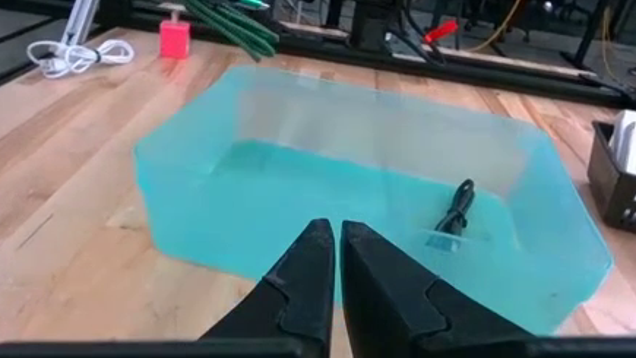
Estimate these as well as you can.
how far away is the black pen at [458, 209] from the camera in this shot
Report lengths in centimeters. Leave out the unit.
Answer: 36.3
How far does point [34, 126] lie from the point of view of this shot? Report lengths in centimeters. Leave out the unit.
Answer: 38.9
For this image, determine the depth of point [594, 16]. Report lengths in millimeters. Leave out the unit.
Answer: 3663
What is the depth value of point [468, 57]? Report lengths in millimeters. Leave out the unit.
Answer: 718
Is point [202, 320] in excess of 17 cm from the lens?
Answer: yes
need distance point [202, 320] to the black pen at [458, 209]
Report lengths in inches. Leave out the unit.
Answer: 8.2
